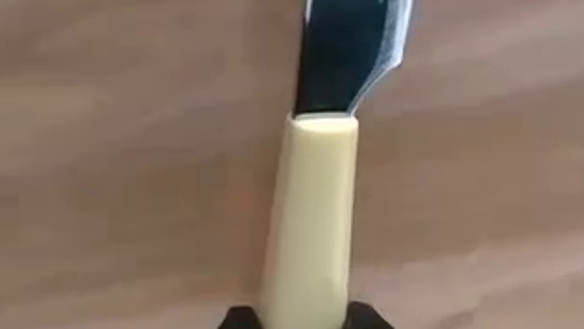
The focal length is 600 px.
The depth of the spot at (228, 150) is 107 mm.
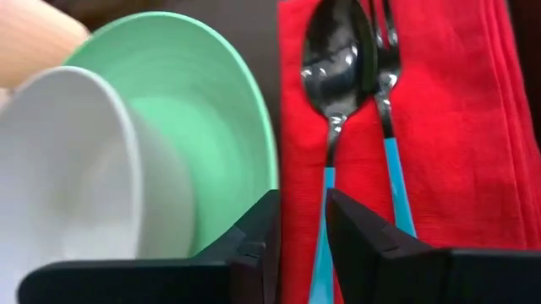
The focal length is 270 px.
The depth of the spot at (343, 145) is 150 mm.
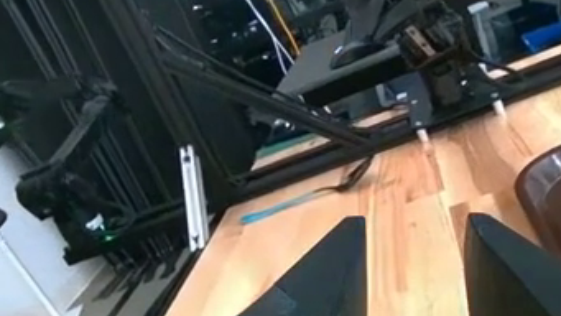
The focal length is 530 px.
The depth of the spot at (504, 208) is 467 mm.
